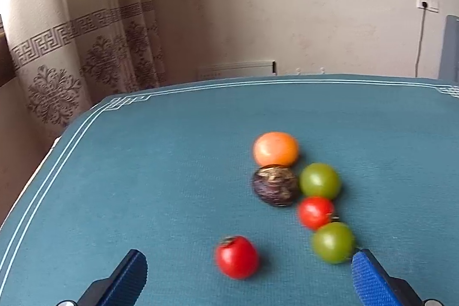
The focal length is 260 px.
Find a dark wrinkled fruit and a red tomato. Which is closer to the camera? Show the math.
Dark wrinkled fruit: at (274, 186), depth ≈ 21.6 cm
Red tomato: at (236, 257), depth ≈ 16.6 cm
Compare the depths: 16.6 < 21.6
Answer: red tomato
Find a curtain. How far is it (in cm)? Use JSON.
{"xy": [79, 28], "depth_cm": 47.9}
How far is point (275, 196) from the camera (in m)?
0.216
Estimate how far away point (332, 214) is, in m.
0.195
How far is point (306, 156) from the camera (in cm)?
27.1
